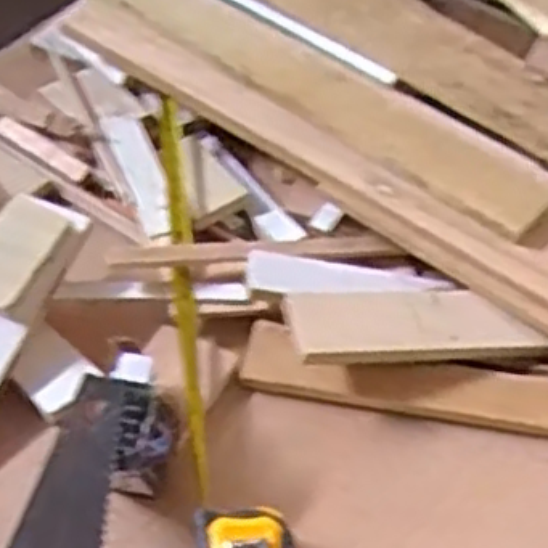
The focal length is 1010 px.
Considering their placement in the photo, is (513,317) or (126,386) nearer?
(126,386)

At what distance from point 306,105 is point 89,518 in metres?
0.533

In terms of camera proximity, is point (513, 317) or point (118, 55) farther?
point (118, 55)

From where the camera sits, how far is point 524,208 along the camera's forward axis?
1.045m

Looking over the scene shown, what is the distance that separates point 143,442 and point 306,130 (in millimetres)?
428

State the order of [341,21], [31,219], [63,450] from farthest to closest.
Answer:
[341,21] > [31,219] > [63,450]

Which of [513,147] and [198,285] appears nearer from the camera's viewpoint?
[198,285]

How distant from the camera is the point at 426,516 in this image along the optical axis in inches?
33.72

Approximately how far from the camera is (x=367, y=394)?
926 millimetres

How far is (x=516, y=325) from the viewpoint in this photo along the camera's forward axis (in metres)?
0.979

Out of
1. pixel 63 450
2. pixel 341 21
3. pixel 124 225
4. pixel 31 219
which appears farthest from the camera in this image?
pixel 341 21

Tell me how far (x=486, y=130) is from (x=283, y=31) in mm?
245

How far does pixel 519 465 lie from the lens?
0.897 metres

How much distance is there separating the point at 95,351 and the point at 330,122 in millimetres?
352

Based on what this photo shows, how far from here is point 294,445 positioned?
900 mm

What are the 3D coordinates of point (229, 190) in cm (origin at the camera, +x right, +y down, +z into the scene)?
(-4.9, -9.0, 111.5)

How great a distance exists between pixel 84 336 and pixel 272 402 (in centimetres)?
18.8

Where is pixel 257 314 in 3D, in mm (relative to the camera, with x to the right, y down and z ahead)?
(-15, 38, 964)

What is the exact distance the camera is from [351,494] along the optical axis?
86.8 centimetres

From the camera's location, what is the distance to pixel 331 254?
3.363 ft

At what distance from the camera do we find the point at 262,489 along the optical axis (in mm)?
859

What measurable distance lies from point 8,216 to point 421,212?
40.8cm

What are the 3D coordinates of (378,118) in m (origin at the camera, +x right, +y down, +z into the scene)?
(0.108, -0.161, 1.091)
